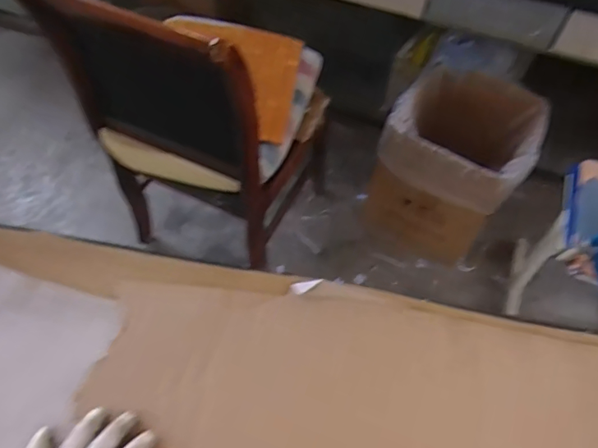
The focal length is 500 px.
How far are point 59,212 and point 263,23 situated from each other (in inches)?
43.41

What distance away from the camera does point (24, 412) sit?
0.542 meters

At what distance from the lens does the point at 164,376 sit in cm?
57.5

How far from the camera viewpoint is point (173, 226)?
1642mm

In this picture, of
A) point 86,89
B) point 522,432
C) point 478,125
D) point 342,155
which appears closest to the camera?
point 522,432

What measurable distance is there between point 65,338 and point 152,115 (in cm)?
61.0

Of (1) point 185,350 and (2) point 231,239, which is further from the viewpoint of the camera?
(2) point 231,239

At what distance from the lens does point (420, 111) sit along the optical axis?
154.9cm

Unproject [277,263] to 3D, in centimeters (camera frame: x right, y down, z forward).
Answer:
(-6.6, 12.0, 149.9)

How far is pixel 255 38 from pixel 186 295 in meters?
0.892

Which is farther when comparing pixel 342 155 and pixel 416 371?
pixel 342 155

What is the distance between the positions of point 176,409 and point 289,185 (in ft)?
2.893

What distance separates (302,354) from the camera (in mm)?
600

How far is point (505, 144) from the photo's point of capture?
4.987 feet

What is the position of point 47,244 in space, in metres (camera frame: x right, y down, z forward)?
(-0.321, 0.026, 0.633)

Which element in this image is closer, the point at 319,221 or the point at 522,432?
the point at 522,432

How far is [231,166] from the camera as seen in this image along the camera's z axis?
104.2 cm

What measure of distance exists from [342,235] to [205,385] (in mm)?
1119

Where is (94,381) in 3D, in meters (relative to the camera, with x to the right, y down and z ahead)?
(-0.233, 0.180, 0.564)

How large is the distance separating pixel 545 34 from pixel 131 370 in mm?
1377

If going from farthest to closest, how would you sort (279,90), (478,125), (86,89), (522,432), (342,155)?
(342,155)
(478,125)
(279,90)
(86,89)
(522,432)

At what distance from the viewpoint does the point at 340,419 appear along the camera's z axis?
0.583 m

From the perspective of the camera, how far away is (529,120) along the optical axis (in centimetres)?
146.4
